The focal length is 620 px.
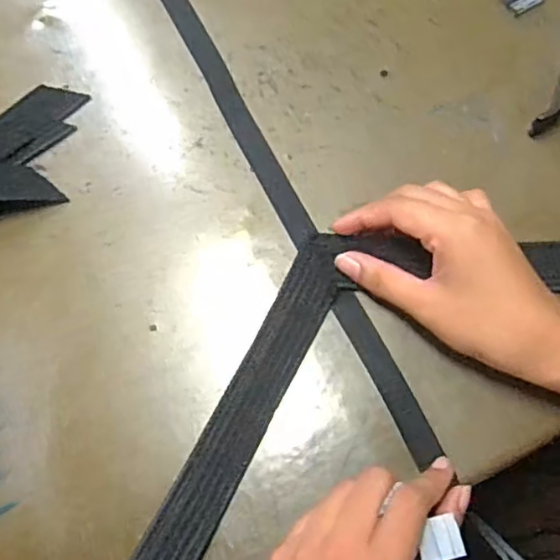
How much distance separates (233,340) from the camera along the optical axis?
36.5 cm

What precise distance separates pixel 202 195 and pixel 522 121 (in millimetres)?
209

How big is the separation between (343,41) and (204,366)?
23.2 cm

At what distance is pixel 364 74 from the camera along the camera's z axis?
0.404 meters

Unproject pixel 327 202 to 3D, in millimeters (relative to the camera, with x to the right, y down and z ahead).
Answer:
(30, -48, 383)

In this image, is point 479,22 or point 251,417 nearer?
point 251,417

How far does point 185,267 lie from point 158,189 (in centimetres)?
5.4

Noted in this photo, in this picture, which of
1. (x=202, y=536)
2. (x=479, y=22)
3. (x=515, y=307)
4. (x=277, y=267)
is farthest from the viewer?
(x=479, y=22)

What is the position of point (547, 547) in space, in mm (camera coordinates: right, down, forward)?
(199, 198, 463)

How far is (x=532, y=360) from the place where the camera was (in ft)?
0.983

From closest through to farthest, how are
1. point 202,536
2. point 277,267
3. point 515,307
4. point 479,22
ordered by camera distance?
point 515,307, point 202,536, point 277,267, point 479,22

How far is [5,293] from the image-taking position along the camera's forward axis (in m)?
0.378

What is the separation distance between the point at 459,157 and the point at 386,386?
152 mm

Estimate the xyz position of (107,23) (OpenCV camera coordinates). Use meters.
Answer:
(-0.118, -0.177, 0.428)

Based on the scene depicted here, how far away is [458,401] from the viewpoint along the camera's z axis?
0.345 m

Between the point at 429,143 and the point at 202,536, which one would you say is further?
the point at 429,143

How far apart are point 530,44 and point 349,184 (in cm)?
15.9

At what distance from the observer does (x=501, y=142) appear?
15.38 inches

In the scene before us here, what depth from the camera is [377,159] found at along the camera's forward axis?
0.391 metres

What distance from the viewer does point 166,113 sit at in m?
0.405

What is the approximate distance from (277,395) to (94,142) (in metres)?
0.200

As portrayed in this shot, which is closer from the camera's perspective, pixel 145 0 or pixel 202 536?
pixel 202 536

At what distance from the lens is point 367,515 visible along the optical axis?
0.296 metres
